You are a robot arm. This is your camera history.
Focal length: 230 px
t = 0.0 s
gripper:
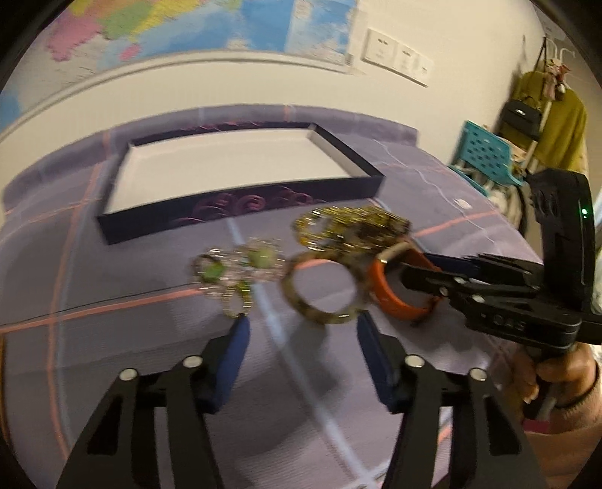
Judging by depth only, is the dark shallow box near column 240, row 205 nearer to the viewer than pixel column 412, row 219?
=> Yes
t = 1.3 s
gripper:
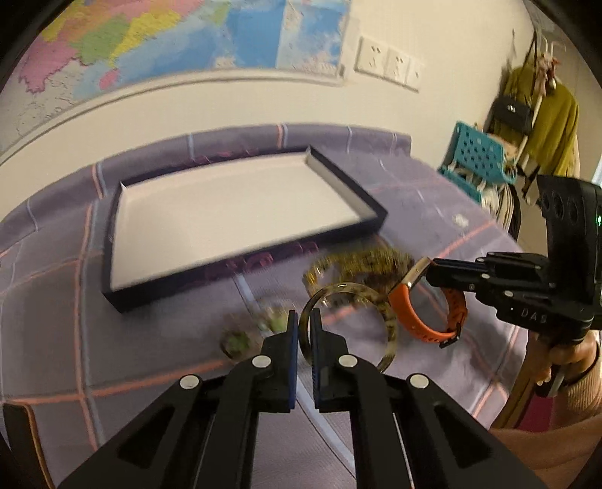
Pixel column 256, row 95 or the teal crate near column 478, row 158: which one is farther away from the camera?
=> The teal crate near column 478, row 158
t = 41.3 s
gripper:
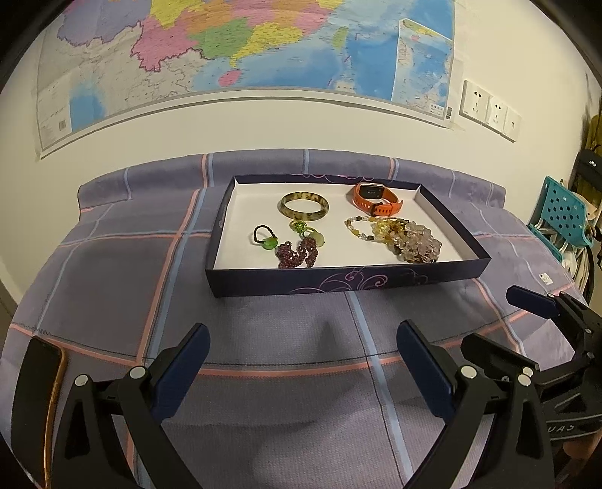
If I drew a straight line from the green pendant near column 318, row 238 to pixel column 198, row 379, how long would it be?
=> 172 millimeters
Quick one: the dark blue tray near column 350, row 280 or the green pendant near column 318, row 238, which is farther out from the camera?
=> The green pendant
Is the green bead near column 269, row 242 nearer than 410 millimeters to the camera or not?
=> Yes
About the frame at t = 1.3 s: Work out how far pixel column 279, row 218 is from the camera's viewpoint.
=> 260 millimeters
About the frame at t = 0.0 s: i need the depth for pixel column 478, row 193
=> 395 millimeters
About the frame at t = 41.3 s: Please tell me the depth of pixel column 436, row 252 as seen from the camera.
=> 231 millimeters
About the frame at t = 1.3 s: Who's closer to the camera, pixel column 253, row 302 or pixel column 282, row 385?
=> Pixel column 282, row 385
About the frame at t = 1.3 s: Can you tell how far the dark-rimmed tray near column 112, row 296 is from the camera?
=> 136 millimeters
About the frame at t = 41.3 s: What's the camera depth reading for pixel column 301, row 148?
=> 372 millimeters
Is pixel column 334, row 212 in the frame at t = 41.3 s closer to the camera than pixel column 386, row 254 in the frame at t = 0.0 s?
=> No
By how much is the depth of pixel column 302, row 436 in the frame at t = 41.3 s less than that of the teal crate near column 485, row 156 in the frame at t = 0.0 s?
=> 495 millimeters
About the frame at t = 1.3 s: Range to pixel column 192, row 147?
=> 314 millimeters
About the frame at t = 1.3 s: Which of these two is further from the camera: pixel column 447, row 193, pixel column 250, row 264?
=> Pixel column 447, row 193
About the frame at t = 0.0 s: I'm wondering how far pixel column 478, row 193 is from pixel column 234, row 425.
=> 583 millimeters
